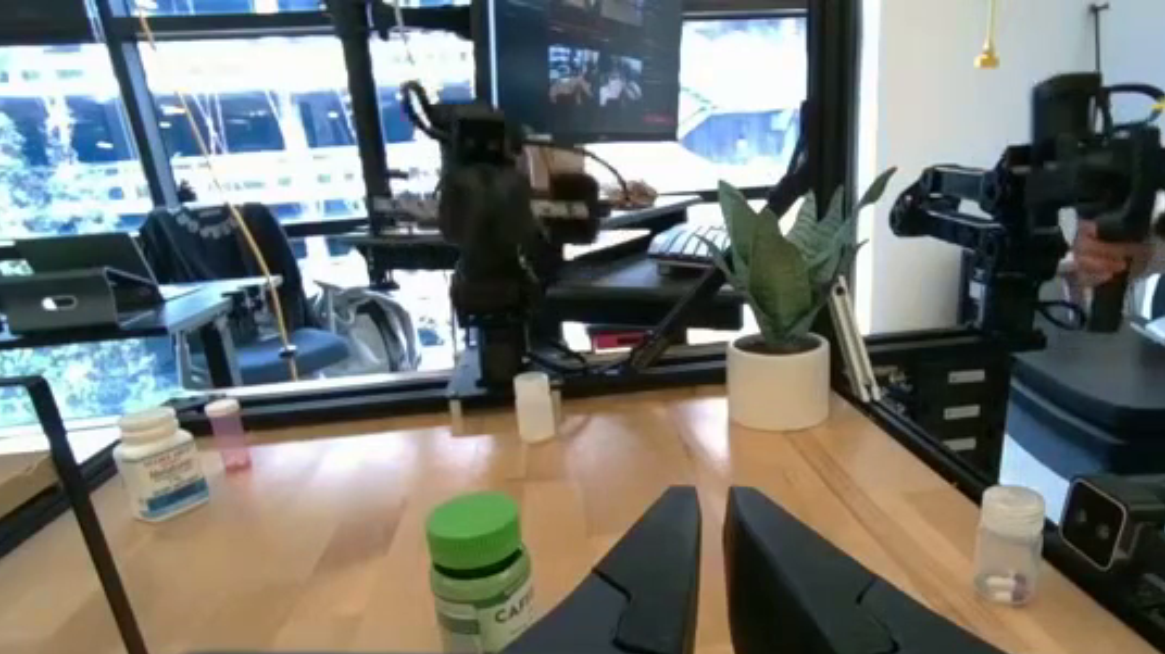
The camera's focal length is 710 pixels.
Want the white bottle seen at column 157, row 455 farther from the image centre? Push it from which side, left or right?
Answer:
right
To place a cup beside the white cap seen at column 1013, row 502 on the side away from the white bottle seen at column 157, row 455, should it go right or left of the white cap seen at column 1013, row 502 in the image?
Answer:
right
